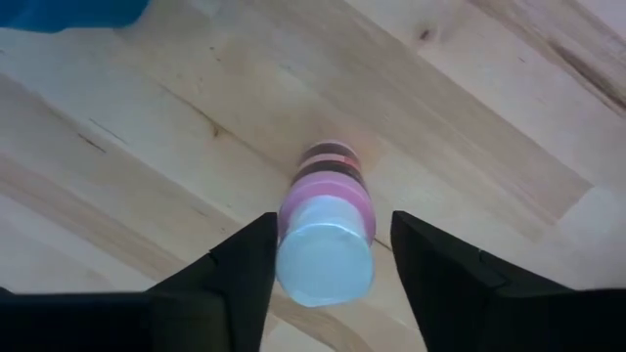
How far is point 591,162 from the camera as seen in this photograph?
16.9 centimetres

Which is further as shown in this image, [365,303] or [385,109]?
[365,303]

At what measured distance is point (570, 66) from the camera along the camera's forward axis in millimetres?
156

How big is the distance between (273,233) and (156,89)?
0.416 ft

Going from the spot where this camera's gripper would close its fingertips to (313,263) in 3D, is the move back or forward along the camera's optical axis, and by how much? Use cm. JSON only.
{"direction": "back", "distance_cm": 2.5}

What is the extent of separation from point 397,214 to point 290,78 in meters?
0.099

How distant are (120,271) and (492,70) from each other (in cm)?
25.3

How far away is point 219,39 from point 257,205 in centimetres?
9.4

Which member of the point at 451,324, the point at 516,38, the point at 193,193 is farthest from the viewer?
the point at 193,193

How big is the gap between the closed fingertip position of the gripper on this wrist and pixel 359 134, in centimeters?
7.8

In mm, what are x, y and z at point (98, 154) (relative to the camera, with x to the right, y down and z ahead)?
(-126, -12, 188)

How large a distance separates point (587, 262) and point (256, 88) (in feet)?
0.706

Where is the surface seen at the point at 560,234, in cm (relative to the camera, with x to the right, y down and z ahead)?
(14.4, 3.4, 18.1)

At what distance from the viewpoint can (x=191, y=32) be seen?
16.6cm

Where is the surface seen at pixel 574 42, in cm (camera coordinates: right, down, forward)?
(12.9, -6.4, 15.3)

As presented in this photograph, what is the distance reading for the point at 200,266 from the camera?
68 millimetres

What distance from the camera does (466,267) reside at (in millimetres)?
67

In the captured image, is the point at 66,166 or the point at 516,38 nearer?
the point at 516,38

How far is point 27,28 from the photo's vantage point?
0.109m

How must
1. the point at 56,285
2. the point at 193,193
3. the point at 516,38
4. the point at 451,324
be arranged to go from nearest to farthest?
the point at 451,324 → the point at 516,38 → the point at 193,193 → the point at 56,285

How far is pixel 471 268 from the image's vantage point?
2.60 inches

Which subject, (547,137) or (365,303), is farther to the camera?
(365,303)

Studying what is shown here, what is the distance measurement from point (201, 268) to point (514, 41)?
0.571 feet

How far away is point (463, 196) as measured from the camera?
0.179 meters

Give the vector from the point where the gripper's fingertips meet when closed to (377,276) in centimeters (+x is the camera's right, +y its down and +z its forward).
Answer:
(3.1, 4.5, 8.8)

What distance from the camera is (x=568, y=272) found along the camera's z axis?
187mm

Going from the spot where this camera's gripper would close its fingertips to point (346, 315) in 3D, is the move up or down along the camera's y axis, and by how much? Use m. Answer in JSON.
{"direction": "down", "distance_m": 0.073}
